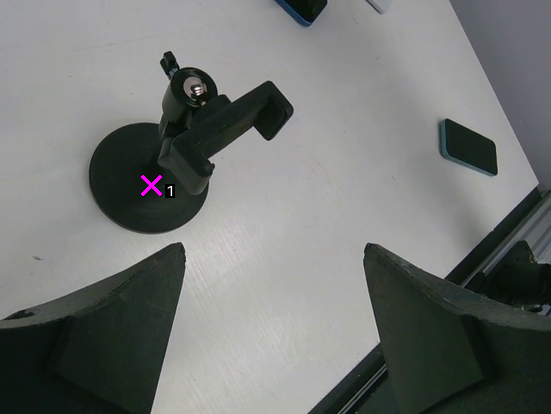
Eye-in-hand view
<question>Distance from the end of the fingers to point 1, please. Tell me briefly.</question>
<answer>214 millimeters, roughly.</answer>
